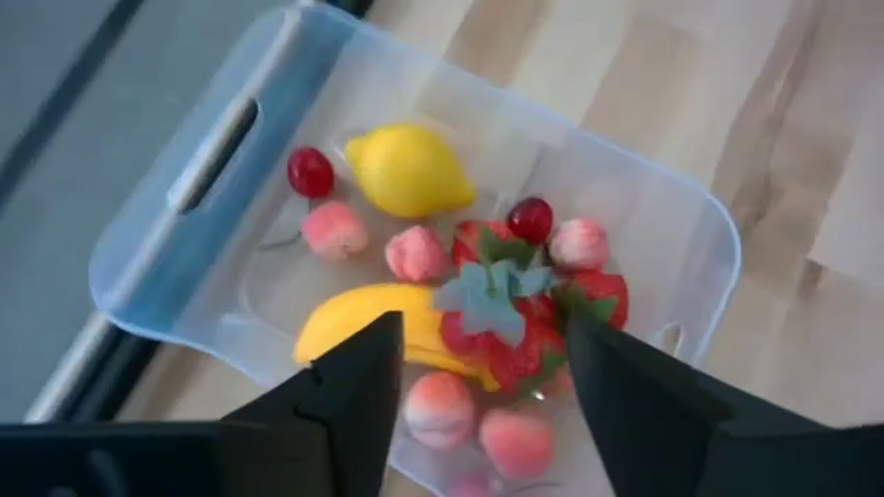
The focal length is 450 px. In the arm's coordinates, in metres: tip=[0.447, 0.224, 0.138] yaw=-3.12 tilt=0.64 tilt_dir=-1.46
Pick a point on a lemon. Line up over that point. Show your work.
Lemon: pixel (408, 170)
Spot straight below the gripper: (484, 354)
Gap right in the image: about -0.032 m
Gap up in the image: about 0.080 m
Image right, in the arm's axes = (cos(yaw), sin(yaw)) = (cos(-3.12), sin(-3.12)) = (-1.000, -0.022)
Image up, in the arm's axes = (-sin(yaw), cos(yaw)) = (0.022, -1.000)
Move = gap right * image right + gap up * image up = -0.032 * (-1.000, -0.022) + 0.080 * (0.022, -1.000) = (0.034, -0.079) m
New position = tip + move = (0.447, 0.224) + (0.034, -0.079) = (0.481, 0.145) m
Distance to move = sqrt(0.034^2 + (-0.079)^2) = 0.086 m
Lined up to begin with (within 0.02 m)? 0.086 >= 0.02, so no
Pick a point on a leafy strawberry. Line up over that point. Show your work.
Leafy strawberry: pixel (500, 316)
Spot straight below the gripper: (484, 354)
Gap right in the image: about 0.006 m
Gap up in the image: about 0.014 m
Image right, in the arm's axes = (cos(yaw), sin(yaw)) = (cos(-3.12), sin(-3.12)) = (-1.000, -0.022)
Image up, in the arm's axes = (-sin(yaw), cos(yaw)) = (0.022, -1.000)
Move = gap right * image right + gap up * image up = 0.006 * (-1.000, -0.022) + 0.014 * (0.022, -1.000) = (-0.006, -0.014) m
New position = tip + move = (0.447, 0.224) + (-0.006, -0.014) = (0.441, 0.210) m
Distance to move = sqrt((-0.006)^2 + (-0.014)^2) = 0.015 m
Lined up to begin with (within 0.02 m)? 0.015 < 0.02, so yes
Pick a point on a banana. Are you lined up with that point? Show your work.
Banana: pixel (352, 318)
Spot straight below the gripper: (484, 354)
Gap right in the image: about -0.056 m
Gap up in the image: about 0.016 m
Image right, in the arm's axes = (cos(yaw), sin(yaw)) = (cos(-3.12), sin(-3.12)) = (-1.000, -0.022)
Image up, in the arm's axes = (-sin(yaw), cos(yaw)) = (0.022, -1.000)
Move = gap right * image right + gap up * image up = -0.056 * (-1.000, -0.022) + 0.016 * (0.022, -1.000) = (0.056, -0.015) m
New position = tip + move = (0.447, 0.224) + (0.056, -0.015) = (0.503, 0.209) m
Distance to move = sqrt(0.056^2 + (-0.015)^2) = 0.058 m
Lined up (within 0.02 m)? 0.058 >= 0.02, so no
